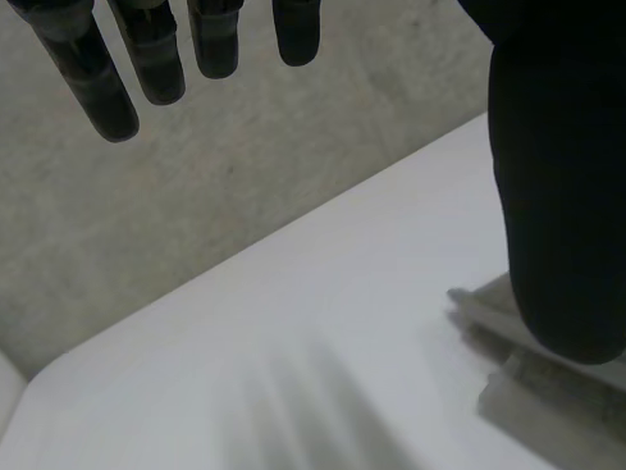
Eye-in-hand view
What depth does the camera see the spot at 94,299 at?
25.1 in
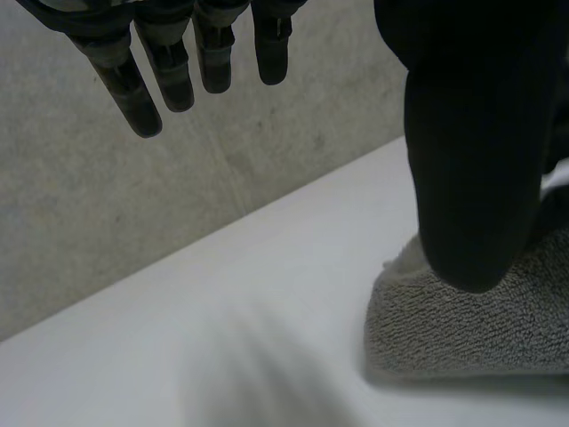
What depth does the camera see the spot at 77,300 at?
23.4 in
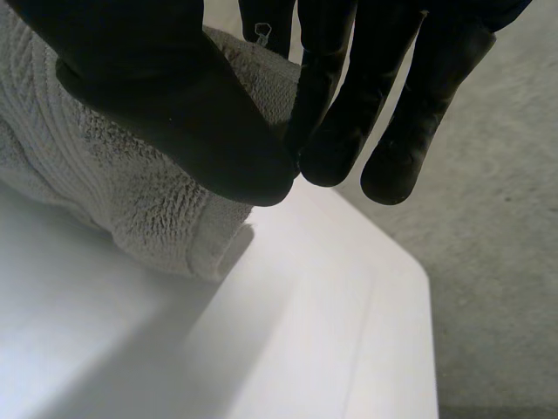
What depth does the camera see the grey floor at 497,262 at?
27.0 in
